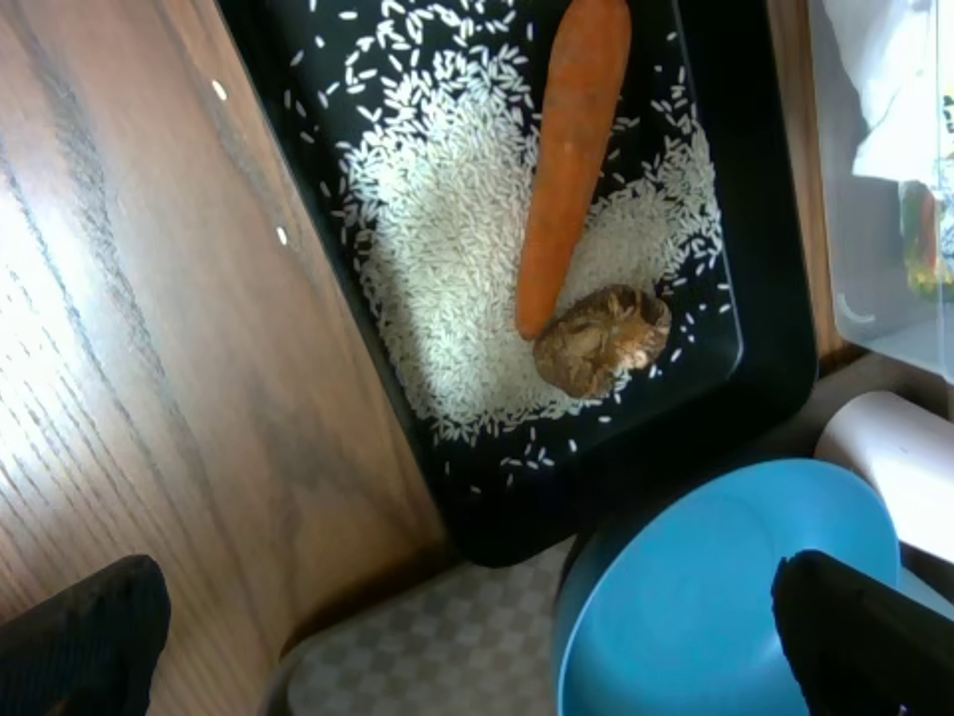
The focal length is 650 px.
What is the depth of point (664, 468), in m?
0.311
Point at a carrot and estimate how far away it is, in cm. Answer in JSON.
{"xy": [595, 32], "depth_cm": 23.4}
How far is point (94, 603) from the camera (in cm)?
7.8
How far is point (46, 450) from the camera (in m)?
0.244
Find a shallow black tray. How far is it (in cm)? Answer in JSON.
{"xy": [740, 380], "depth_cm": 33.0}
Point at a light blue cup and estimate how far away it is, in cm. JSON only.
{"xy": [664, 635], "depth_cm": 37.2}
